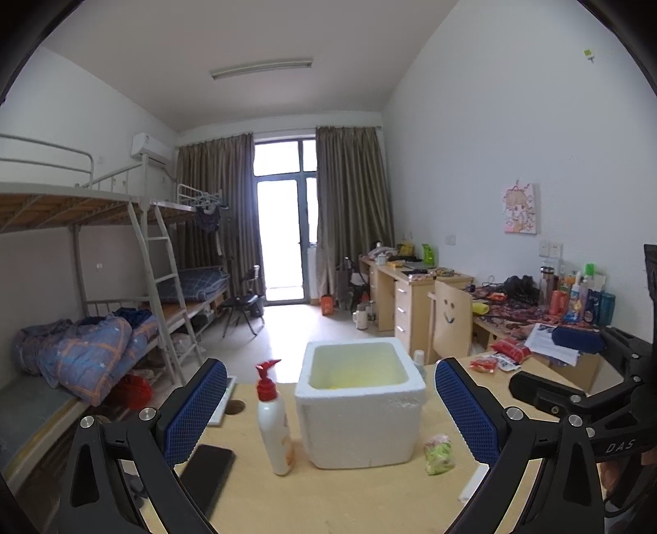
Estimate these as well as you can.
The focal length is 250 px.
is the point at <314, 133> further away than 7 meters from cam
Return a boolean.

False

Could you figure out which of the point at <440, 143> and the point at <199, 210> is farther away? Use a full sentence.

Between the point at <440, 143> and the point at <199, 210>, the one lying at greater depth is the point at <199, 210>.

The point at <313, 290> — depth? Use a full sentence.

The scene depth at the point at <313, 290> is 3.92 meters.

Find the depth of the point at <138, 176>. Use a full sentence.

Looking through the camera, the point at <138, 176> is about 2.35 meters away.

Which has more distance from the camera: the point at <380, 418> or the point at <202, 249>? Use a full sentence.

From the camera's viewpoint, the farther of the point at <202, 249> and the point at <380, 418> is the point at <202, 249>.

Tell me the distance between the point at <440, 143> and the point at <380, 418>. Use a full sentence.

In the real scene, the point at <440, 143> and the point at <380, 418> are separated by 2.43 meters, point to point.

